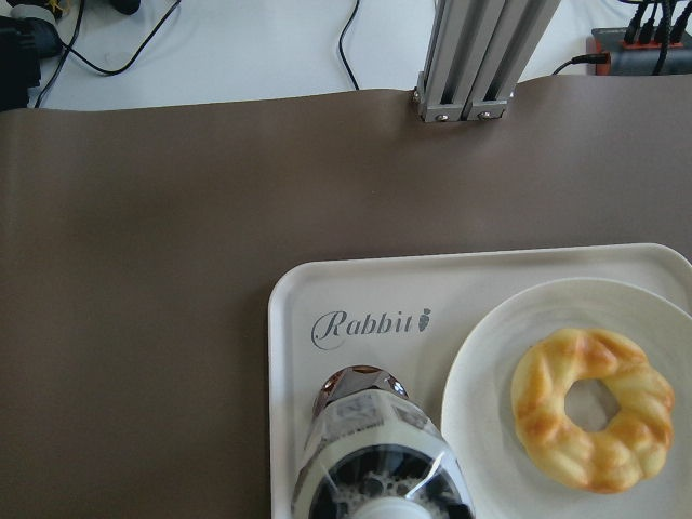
distance from camera to pixel x=634, y=297 (cm): 34
camera proximity pixel x=48, y=210 vs pixel x=537, y=26: pixel x=537, y=26
pixel x=375, y=429 z distance from camera (cm): 19
pixel x=358, y=214 depth (from camera) (cm): 38
pixel x=454, y=207 depth estimate (cm): 38
